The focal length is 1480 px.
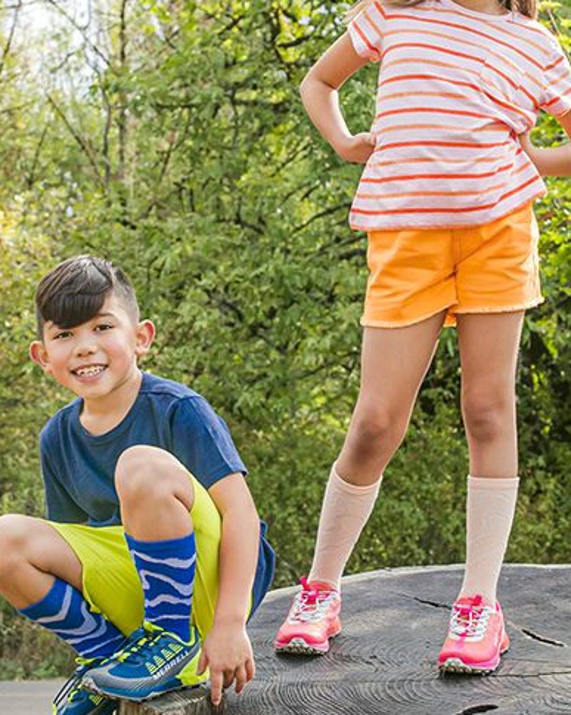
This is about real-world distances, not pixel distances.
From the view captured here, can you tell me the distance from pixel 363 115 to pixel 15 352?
2376mm

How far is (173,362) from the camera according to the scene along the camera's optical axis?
22.4 ft

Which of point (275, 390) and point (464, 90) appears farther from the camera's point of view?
point (275, 390)

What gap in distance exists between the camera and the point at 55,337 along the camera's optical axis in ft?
8.17

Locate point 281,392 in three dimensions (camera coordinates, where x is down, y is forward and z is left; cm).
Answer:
(16, 691, 2)

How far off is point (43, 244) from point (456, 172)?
579 centimetres

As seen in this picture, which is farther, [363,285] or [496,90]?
[363,285]

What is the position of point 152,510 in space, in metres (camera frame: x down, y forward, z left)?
(0.24, 2.31, 0.21)

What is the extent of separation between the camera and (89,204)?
309 inches

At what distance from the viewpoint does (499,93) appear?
274cm

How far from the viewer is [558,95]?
9.24ft

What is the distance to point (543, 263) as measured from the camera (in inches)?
262

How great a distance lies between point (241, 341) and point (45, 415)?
1293mm

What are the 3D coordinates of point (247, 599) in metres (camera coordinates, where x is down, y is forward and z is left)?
(0.40, 2.45, 0.06)

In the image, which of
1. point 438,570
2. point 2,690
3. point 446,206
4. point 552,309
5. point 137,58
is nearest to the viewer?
point 446,206

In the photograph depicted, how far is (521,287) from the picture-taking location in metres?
2.77

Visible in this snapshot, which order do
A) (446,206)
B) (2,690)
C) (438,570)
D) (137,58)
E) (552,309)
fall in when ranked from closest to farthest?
(446,206)
(438,570)
(2,690)
(552,309)
(137,58)

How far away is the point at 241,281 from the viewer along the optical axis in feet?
22.1

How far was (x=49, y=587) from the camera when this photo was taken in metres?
2.44

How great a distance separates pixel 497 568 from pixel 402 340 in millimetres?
473

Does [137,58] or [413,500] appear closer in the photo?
[413,500]

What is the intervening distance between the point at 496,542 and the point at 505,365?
340 millimetres

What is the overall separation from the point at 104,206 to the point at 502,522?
472 cm
